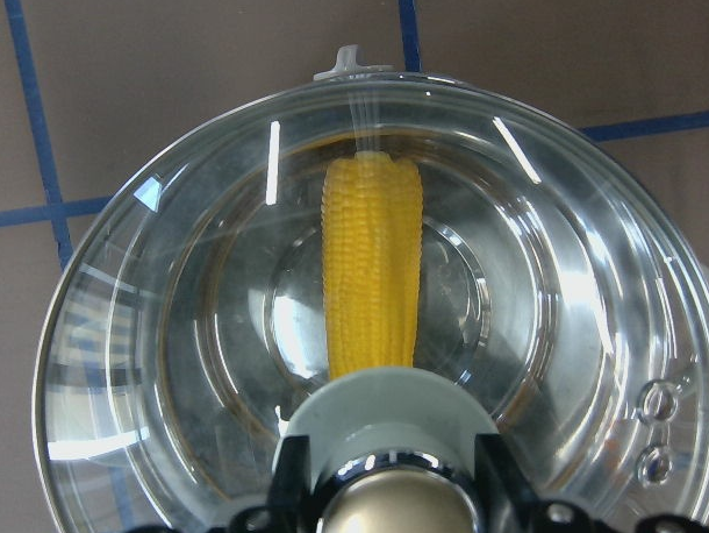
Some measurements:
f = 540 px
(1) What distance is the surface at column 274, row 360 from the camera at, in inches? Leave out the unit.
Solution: 12.5
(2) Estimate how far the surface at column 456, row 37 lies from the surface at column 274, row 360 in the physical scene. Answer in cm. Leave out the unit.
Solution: 22.7
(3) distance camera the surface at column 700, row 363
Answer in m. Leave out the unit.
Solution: 0.201
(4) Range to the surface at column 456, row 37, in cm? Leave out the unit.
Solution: 33.4
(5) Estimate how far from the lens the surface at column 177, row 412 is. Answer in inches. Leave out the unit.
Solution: 9.7
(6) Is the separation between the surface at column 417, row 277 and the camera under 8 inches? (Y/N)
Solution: N
